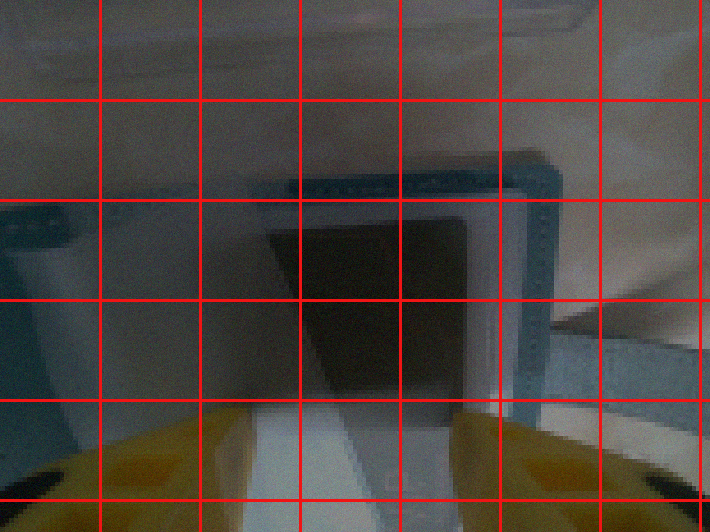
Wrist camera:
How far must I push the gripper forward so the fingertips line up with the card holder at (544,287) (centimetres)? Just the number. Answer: 2.0
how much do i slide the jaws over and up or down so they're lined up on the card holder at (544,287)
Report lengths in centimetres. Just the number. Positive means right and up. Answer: (4.5, 2.4)
